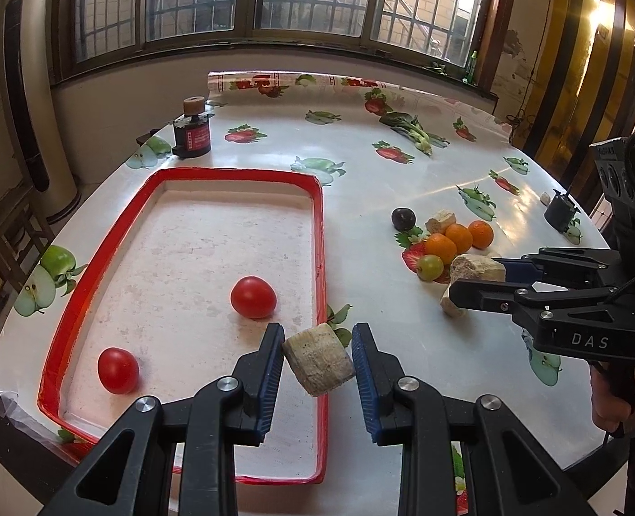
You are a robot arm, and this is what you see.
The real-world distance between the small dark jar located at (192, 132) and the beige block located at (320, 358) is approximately 39 cm.
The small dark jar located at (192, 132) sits 36 cm from the camera.
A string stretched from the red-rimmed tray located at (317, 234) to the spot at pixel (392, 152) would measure 30 cm.
